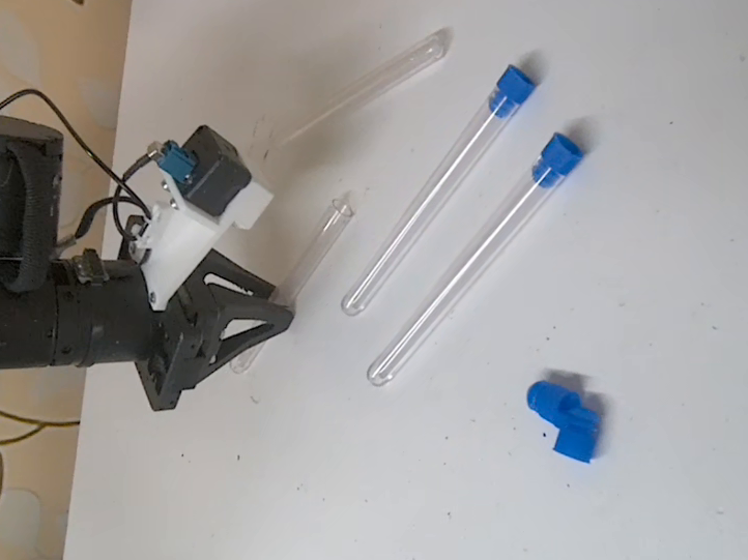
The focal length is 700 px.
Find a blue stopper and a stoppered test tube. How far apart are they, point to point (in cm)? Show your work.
Blue stopper: pixel (515, 87), depth ≈ 33.9 cm
Stoppered test tube: pixel (564, 155), depth ≈ 31.3 cm
Gap across the image ≈ 4.1 cm
Depth gap = 33.9 - 31.3 = 2.6 cm
Straight-line distance = √(gap across the image² + depth gap²) = √(4.1² + 2.6²) = 4.9 cm
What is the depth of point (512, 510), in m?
0.326
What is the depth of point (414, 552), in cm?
36.7
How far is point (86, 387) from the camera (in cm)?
75.1
